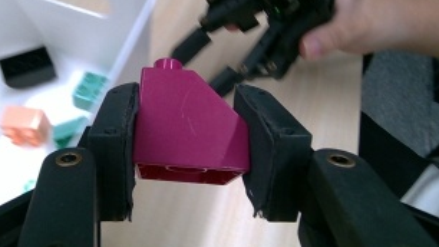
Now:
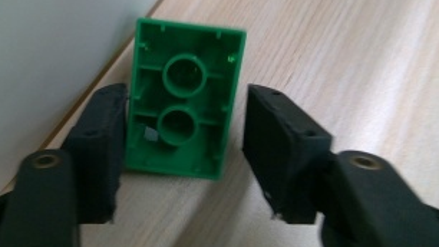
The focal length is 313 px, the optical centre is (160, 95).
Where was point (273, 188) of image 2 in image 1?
on the gripper
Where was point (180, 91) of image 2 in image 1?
moved
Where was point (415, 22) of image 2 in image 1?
[222, 198]
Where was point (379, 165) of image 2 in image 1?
on the gripper
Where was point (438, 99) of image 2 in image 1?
[231, 242]
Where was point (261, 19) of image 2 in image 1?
[147, 210]
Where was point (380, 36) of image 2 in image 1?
[205, 210]
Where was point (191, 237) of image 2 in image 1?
out of view
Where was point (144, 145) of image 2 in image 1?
moved
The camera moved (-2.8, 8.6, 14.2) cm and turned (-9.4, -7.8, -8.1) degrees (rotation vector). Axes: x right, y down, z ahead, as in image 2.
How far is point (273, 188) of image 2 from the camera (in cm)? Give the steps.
In image 1: it moves with the camera, so can't triangulate
Depth by eye ~ 7.7 cm
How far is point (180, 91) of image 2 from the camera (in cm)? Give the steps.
In image 1: it moved, so can't triangulate
Depth by eye ~ 8.9 cm
